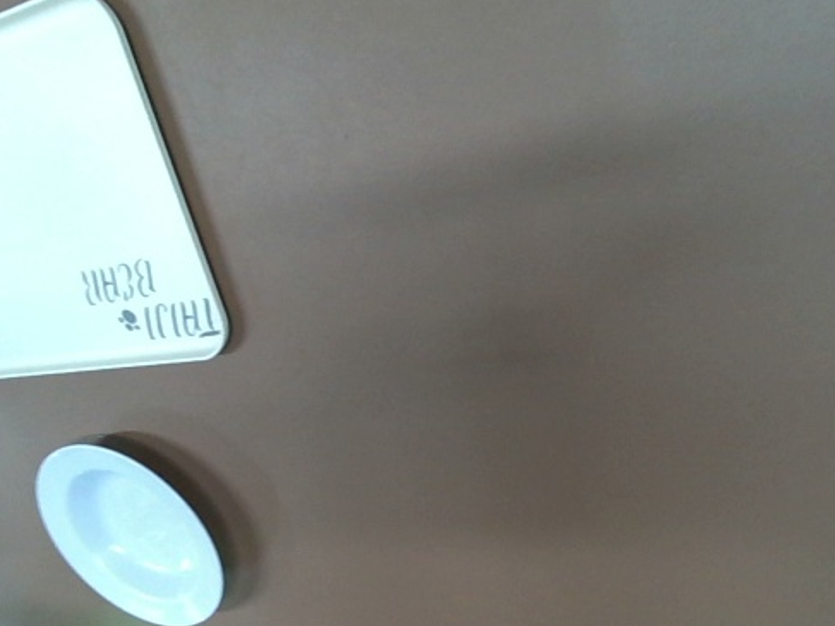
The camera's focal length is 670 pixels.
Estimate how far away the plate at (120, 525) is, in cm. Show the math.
Physical span ≈ 21.7 cm
Opposite edges: (50, 456), (209, 615)
Apparent span = √((209 − 50)² + (615 − 456)²) = 225 px
Depth = focal length × physical span ÷ apparent span = 670 × 21.7 ÷ 225 = 64.6 cm
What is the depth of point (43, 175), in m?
0.520
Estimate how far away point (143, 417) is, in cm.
61.3
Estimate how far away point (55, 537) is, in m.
0.698
